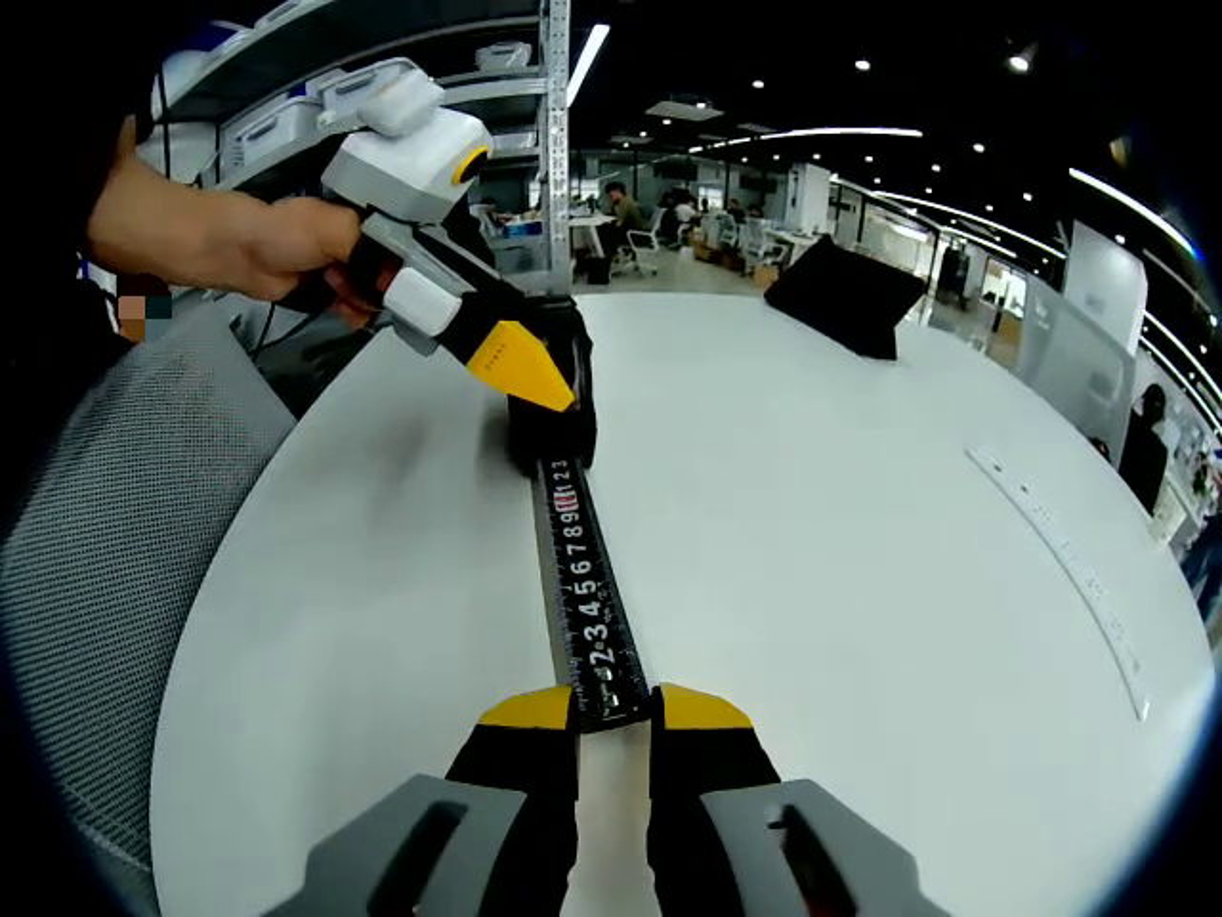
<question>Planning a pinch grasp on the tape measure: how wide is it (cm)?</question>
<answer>2.5</answer>
